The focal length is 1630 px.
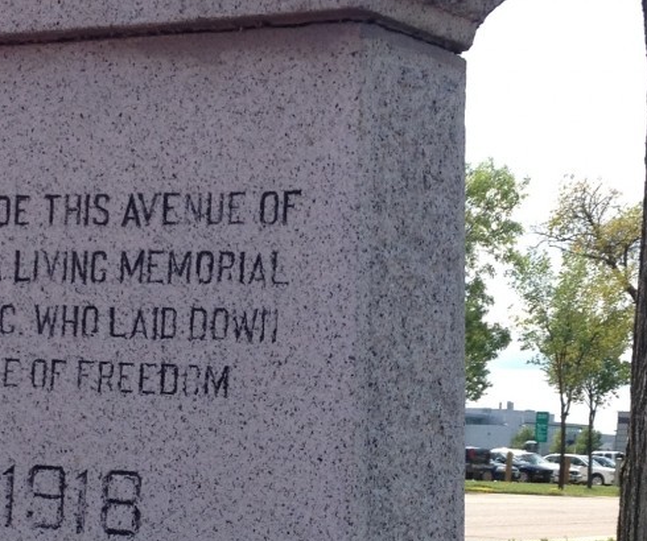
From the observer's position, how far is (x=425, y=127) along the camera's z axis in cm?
358

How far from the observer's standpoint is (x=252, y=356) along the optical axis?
3.46 m

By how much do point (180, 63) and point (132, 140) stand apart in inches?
8.1

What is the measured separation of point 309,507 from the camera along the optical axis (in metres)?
3.37

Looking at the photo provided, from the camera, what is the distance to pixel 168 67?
3626 millimetres

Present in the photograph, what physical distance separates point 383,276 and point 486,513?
22.9 metres

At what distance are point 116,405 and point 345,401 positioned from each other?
22.9 inches

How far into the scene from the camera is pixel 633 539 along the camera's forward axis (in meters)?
9.93

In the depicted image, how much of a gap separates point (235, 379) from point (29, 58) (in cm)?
95

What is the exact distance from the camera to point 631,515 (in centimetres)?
996

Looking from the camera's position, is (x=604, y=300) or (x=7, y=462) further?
(x=604, y=300)

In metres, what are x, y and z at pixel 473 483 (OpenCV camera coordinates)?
(4.12, 5.88, 44.86)

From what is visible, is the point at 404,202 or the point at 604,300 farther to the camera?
the point at 604,300

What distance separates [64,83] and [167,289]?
0.57 m

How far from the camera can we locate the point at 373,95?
134 inches

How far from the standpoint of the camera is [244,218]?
3.51m

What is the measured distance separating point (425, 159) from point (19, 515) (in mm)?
1242

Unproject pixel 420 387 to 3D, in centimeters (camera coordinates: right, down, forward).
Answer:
(21, 25, 353)

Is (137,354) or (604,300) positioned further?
(604,300)

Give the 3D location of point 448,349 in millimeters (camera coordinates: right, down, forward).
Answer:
(279, 177, 3656)

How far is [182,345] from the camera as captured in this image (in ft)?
11.7
